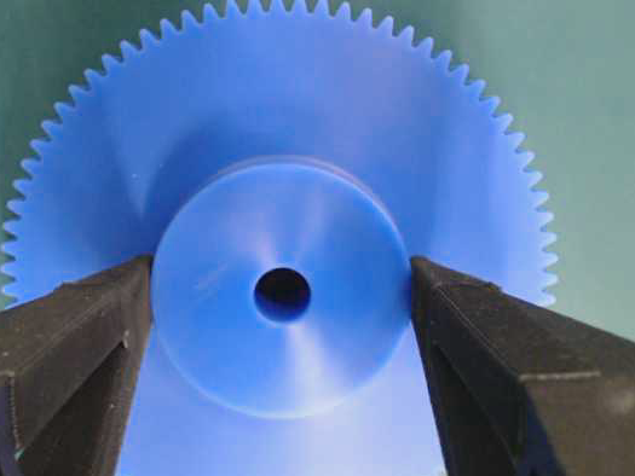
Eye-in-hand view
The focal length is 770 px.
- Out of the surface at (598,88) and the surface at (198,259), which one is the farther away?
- the surface at (598,88)
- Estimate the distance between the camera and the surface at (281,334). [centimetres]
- 15.9 centimeters
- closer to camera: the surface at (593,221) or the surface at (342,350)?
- the surface at (342,350)
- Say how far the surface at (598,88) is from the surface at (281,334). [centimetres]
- 9.9 centimeters
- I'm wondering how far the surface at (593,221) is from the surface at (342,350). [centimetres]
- 7.6 centimeters
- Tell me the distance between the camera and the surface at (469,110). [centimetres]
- 16.8 centimeters
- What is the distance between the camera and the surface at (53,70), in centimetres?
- 17.3 centimeters
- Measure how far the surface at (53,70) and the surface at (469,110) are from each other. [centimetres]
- 9.3 centimeters
